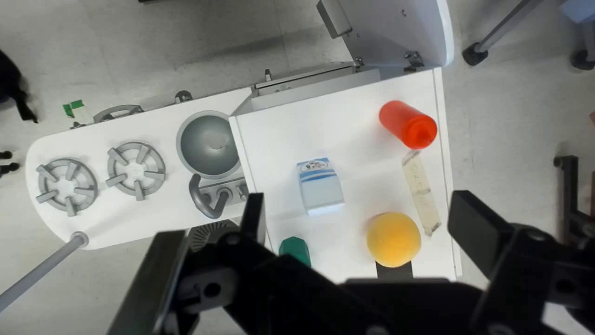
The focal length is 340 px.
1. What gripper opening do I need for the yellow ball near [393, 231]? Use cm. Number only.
6.2
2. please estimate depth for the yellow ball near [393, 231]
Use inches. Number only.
15.6
